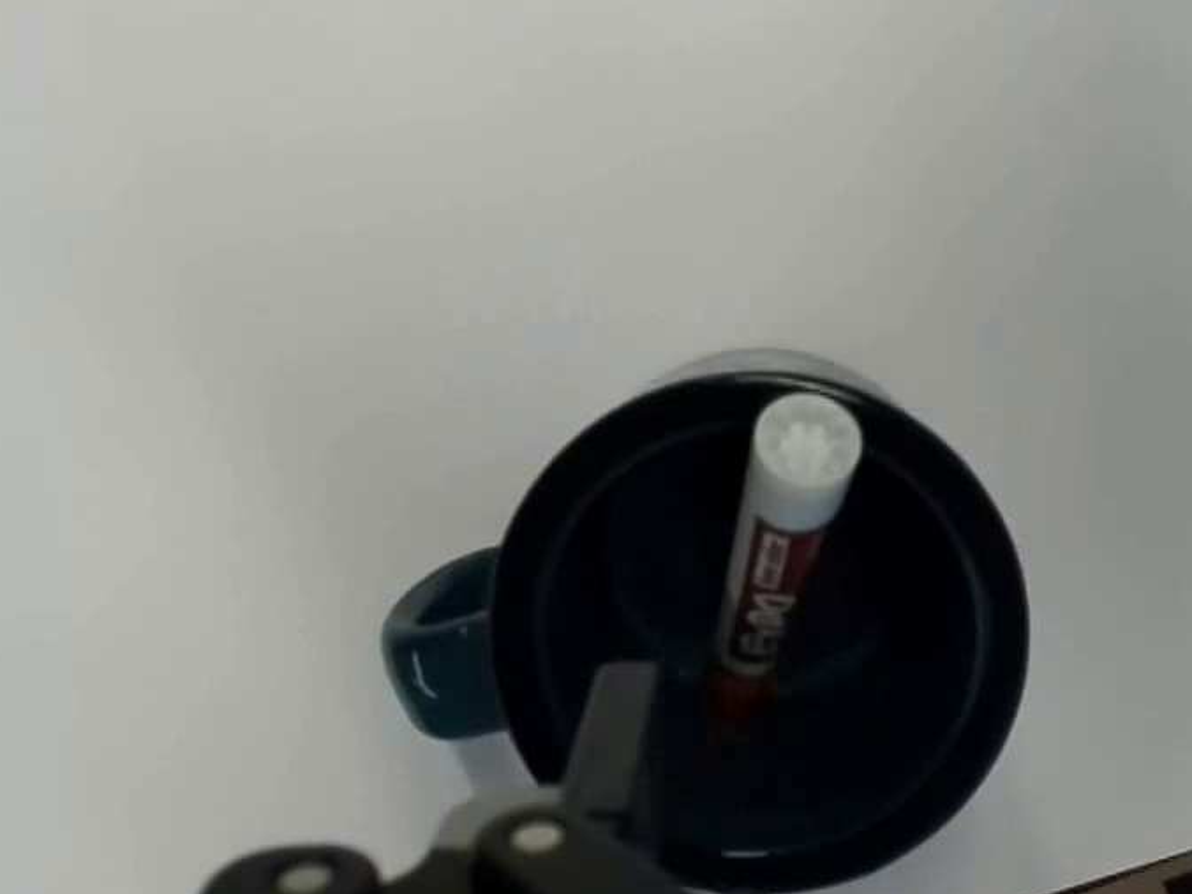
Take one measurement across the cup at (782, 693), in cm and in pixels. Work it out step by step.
True span ≈ 10.2 cm
Opposite edges: (561, 453), (919, 842)
Span in pixels = √((919 - 561)² + (842 - 453)²) = 529 px
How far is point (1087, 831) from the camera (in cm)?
34.8
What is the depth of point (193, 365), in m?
0.316
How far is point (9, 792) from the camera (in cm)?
34.3
